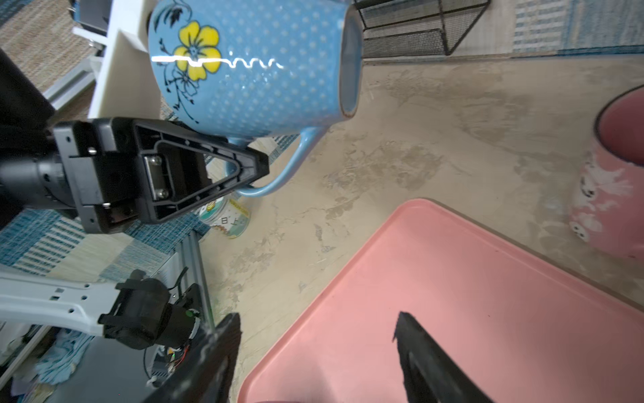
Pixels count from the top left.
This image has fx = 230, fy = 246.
Quick question: up or down in the image to get the gripper away from the blue mug at [258, 64]?
[A] up
[B] down
B
Imagine someone sliding the blue mug at [258, 64] over to the pink tray at [540, 338]. Right or left, in the image?
[A] left
[B] right
B
is the blue mug at [258, 64] closer to the camera than the pink tray at [540, 338] or farther? choose one please
[A] farther
[B] closer
B
